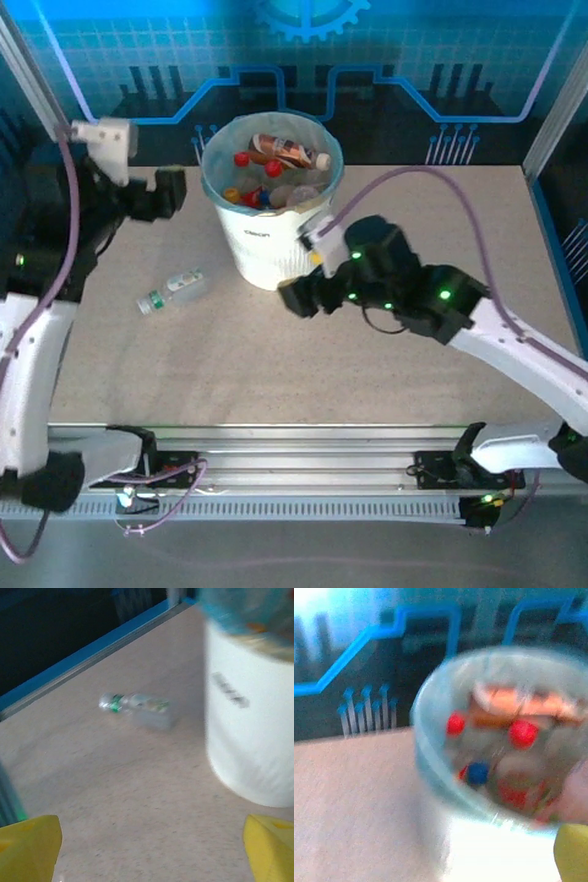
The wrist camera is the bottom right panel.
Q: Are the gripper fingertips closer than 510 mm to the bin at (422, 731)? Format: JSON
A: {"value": true}
